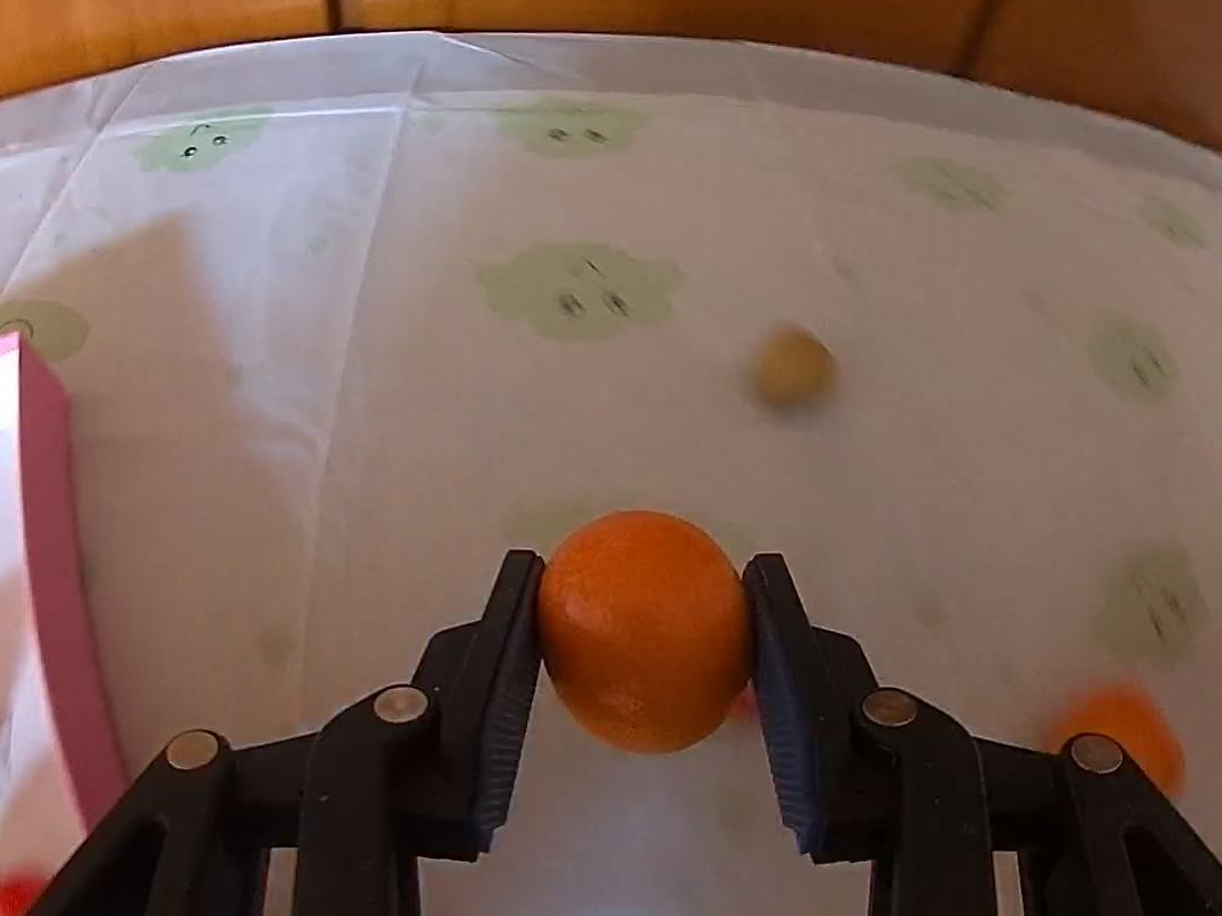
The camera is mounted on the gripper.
Dragging the cloud-print white counter cloth at (369, 313) to the right in the image: away from the centre or toward the centre?
Answer: toward the centre
If your eyes travel down the frame, which of the small tan fruit at (796, 369) or the round orange fruit at (643, 608) is the final one they meet?
Answer: the round orange fruit
